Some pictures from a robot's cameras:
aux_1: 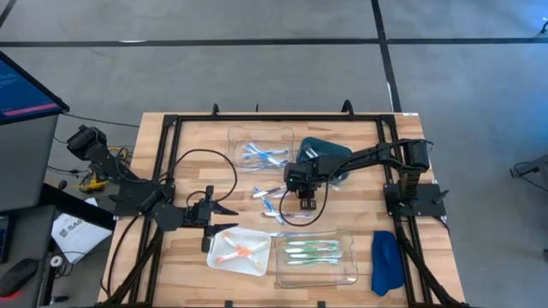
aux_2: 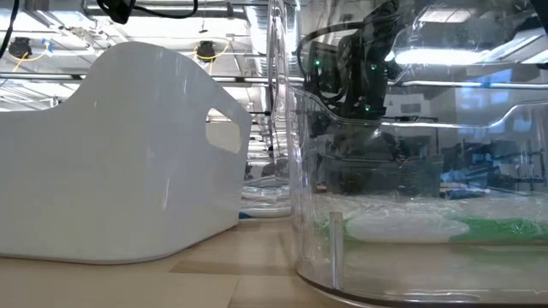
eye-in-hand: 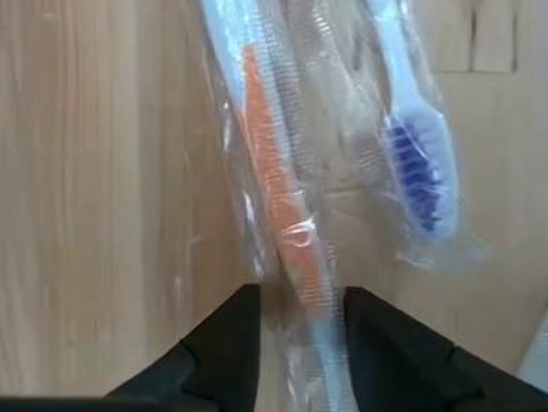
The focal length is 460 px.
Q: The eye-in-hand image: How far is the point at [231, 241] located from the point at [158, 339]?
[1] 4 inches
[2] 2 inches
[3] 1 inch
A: [3]
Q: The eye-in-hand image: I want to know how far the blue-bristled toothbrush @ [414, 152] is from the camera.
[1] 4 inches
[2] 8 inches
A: [1]
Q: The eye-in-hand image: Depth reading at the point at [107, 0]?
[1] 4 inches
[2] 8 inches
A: [1]
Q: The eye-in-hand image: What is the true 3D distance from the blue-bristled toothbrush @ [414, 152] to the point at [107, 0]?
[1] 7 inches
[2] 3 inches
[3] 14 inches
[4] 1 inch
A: [2]
